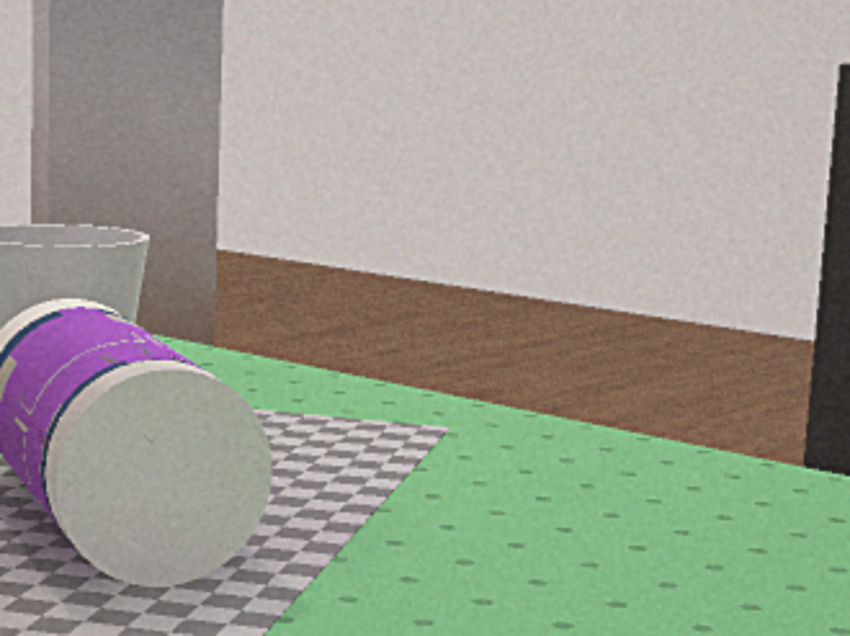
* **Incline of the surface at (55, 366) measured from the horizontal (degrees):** 42
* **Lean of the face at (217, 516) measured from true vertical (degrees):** 0
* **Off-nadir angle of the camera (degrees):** 81
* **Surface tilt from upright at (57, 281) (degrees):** 8
